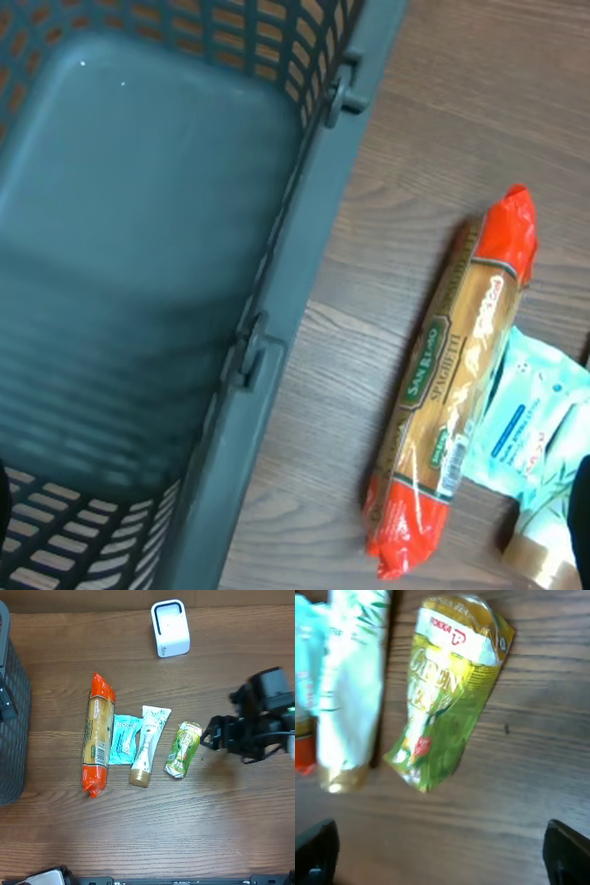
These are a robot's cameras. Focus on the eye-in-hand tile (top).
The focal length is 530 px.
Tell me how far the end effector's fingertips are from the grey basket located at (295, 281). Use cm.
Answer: 9.7 centimetres
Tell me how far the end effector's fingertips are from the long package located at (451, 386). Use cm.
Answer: 33.4 centimetres
